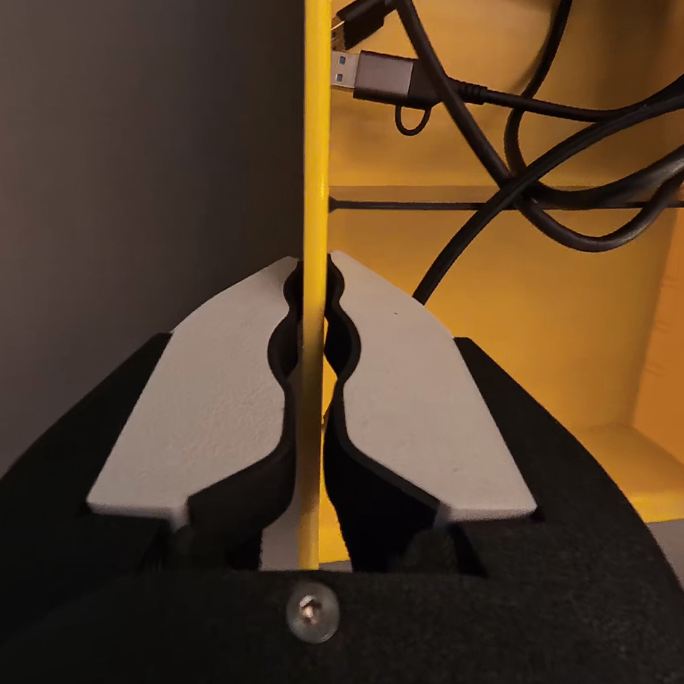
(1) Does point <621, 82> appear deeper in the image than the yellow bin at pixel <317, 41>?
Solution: Yes
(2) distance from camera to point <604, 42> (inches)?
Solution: 7.3 in
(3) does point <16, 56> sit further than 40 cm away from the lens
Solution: No
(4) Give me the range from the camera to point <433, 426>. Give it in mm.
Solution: 79 mm
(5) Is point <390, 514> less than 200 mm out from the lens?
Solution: Yes
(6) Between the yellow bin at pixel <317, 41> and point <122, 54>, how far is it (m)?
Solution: 0.113 m
